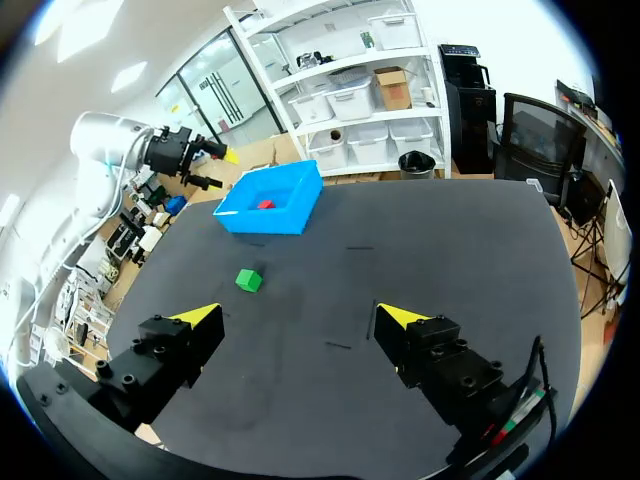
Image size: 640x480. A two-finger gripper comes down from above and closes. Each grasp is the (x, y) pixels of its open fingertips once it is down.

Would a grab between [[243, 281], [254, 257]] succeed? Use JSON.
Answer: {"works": false, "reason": "finger_hits_object"}

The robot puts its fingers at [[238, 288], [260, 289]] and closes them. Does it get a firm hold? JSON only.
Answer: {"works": true}

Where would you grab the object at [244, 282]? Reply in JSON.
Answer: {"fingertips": [[242, 299], [260, 267]]}

